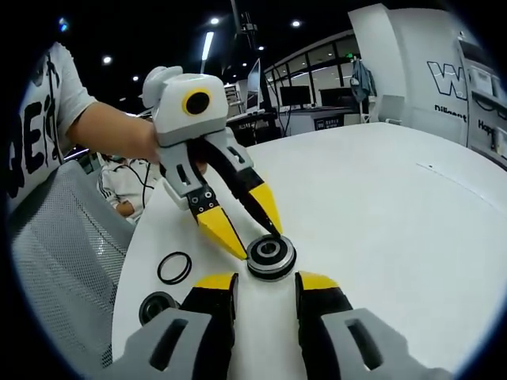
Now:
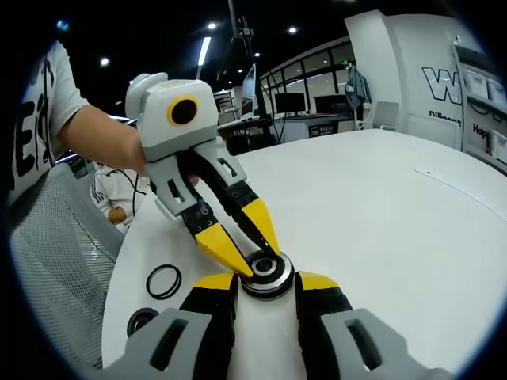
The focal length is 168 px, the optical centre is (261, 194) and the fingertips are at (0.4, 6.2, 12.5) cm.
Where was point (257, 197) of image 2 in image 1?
[263, 182]
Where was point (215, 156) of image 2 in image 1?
[225, 144]
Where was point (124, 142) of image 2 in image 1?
[135, 132]
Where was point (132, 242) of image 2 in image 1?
[143, 231]
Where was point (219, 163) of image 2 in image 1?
[228, 151]
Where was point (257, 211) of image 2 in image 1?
[263, 194]
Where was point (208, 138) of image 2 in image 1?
[218, 129]
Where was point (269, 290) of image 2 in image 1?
[272, 270]
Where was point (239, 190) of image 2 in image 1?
[247, 175]
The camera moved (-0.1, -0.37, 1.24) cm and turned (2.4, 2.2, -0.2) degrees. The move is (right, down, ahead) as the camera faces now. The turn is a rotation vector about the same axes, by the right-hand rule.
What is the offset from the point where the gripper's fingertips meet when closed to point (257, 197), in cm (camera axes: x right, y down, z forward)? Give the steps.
Same point in image 1: (263, 182)
Lens distortion: small
Without the rotation = (263, 182) rotated by (-2.4, -2.2, 0.2) degrees = (257, 189)
Shift in y = 189 - 197 = -8 px, too small to triangulate
Estimated depth ≈ 13.9 cm
Right of the camera = (x - centre x) * depth / focal length = (257 - 261) * 13.9 / 168 = -0.3 cm
Down from the camera = (y - centre y) * depth / focal length = (197 - 194) * 13.9 / 168 = 0.2 cm
From the fingertips = (right, down, depth) - fingertips = (-0.3, 0.2, 13.9) - (0.4, 6.2, 12.5) = (-0.7, -6.0, 1.4) cm
If I closed now, would that point be between the fingertips? no
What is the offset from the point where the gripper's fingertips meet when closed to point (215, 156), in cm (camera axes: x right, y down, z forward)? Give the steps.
Same point in image 1: (225, 144)
Lens distortion: small
Without the rotation = (225, 144) rotated by (-2.4, -2.2, 0.2) degrees = (219, 151)
Shift in y = 151 - 156 = -5 px, too small to triangulate
Estimated depth ≈ 15.3 cm
Right of the camera ≈ -4.3 cm
Down from the camera ≈ -3.6 cm
From the fingertips = (right, down, depth) - fingertips = (-4.3, -3.6, 15.3) - (0.4, 6.2, 12.5) = (-4.7, -9.8, 2.8) cm
If I closed now, would that point be between the fingertips? no
